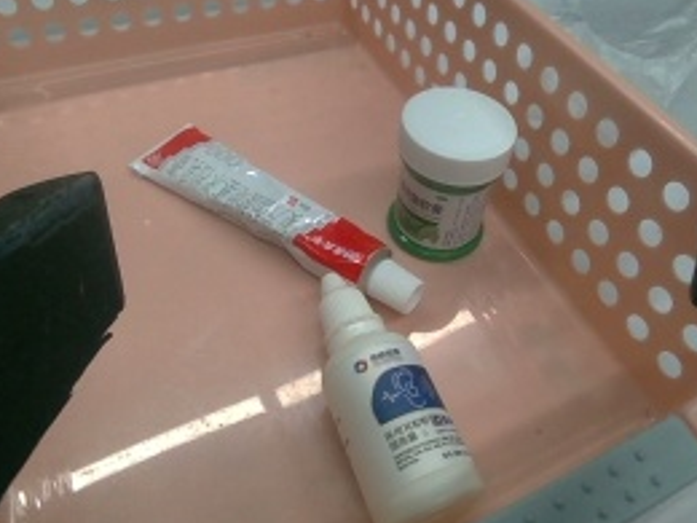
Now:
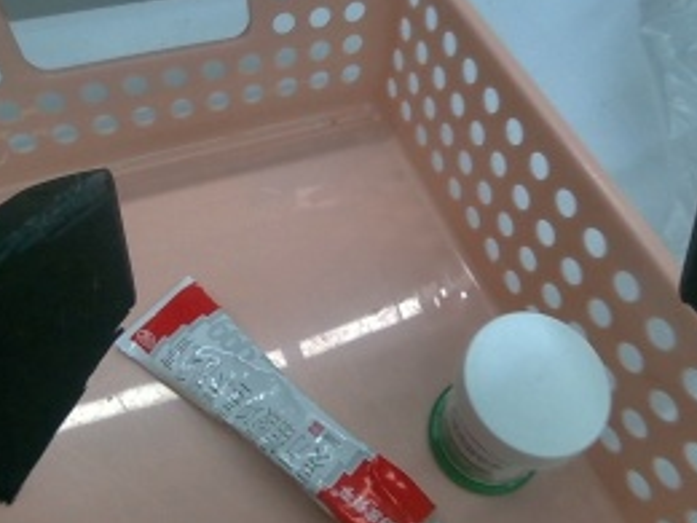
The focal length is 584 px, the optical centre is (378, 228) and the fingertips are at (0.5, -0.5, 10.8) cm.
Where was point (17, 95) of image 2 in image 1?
out of view
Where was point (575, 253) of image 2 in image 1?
[489, 53]
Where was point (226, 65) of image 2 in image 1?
out of view
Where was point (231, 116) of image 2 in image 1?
[223, 24]
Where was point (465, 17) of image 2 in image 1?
out of view
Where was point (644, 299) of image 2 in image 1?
[536, 58]
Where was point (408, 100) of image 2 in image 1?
[366, 2]
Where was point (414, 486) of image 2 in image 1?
[370, 235]
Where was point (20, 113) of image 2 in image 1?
[53, 4]
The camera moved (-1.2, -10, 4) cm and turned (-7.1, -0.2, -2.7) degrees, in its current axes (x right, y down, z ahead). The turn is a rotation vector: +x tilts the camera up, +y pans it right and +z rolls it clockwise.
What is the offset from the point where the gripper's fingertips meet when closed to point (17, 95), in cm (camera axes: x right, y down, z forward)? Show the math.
In image 1: out of view, so can't triangulate
Depth by eye ≈ 20.6 cm
Right of the camera ≈ -12.9 cm
Down from the camera ≈ -4.8 cm
From the fingertips = (right, down, depth) - fingertips = (-12.9, -4.8, 20.6) - (0.5, -0.5, 10.8) = (-13.4, -4.3, 9.8) cm
Would the fingertips close on that exact spot? no
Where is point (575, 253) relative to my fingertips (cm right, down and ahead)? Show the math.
In image 1: (489, 53)
Lens distortion: small
Without the rotation = (489, 53) rotated by (7.1, 0.2, 2.7) degrees = (507, -24)
Shift in y = -24 - 253 = -277 px
Pixels from centre = -24 - 228 = -252 px
Depth = (focal length · move down - pixels from centre · move ahead) / shift = (584 · (-10) - (-252) · 4) / (-277) = (-5840 - (-1008)) / (-277) = -4832 / (-277) = 17.4 cm
Right of the camera = (x - centre x) · depth / focal length = (575 - 378) · 17.4 / 584 = 5.9 cm
Down from the camera = (y - centre y) · depth / focal length = (253 - 228) · 17.4 / 584 = 0.7 cm
From the fingertips = (right, down, depth) - fingertips = (5.9, 0.7, 17.4) - (0.5, -0.5, 10.8) = (5.4, 1.2, 6.6) cm
Would the fingertips close on that exact spot? no
